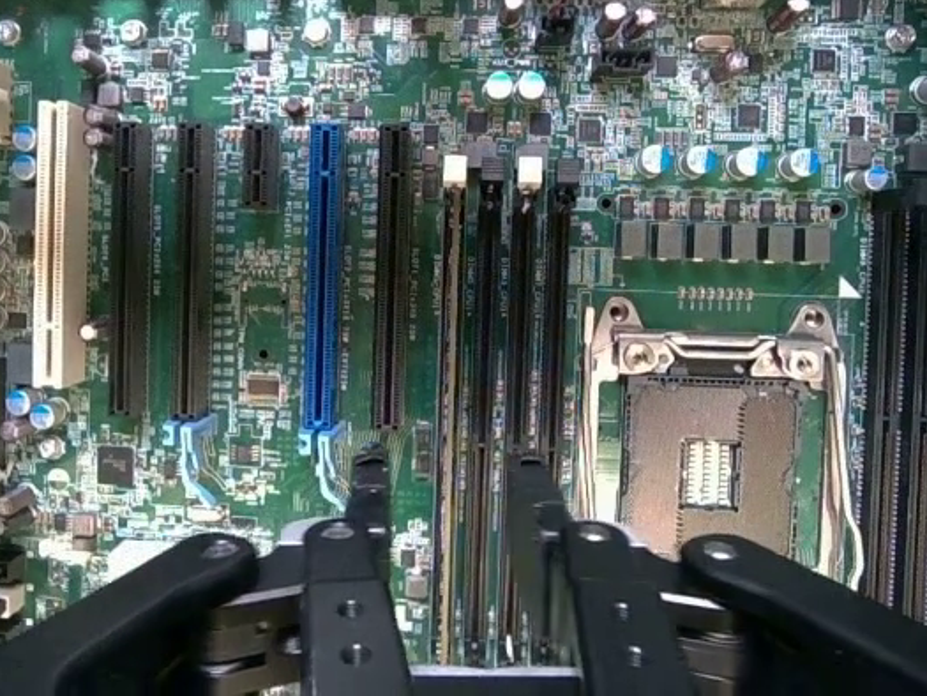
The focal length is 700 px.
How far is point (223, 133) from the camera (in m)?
0.215
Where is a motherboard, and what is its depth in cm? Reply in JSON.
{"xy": [253, 308], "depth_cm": 21.6}
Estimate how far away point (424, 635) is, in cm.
21.1
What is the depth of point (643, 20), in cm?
19.3
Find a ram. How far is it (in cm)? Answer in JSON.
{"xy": [451, 378], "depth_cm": 20.7}
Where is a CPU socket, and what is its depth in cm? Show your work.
Location: (712, 449)
Edge pixels: (577, 434), (844, 441)
Size in pixels = √((844 - 577)² + (441 - 434)²) = 267 px
Physical size ≈ 7.8 cm
Distance from the camera = focal length × physical size / size in pixels = 700 × 7.8 / 267 = 20.4 cm
